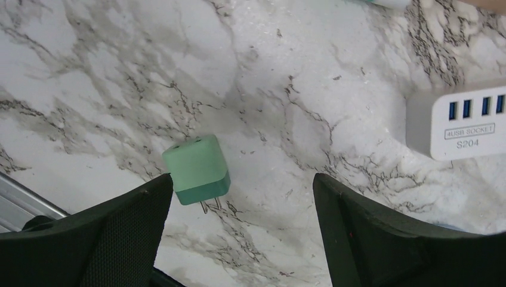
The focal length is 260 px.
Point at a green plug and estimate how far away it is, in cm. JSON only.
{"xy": [194, 158], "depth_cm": 19.3}
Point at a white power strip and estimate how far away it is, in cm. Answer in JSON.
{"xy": [456, 119], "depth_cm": 17.7}
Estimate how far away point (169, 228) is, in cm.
24.0
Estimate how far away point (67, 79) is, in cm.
20.3
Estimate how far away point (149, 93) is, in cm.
20.5
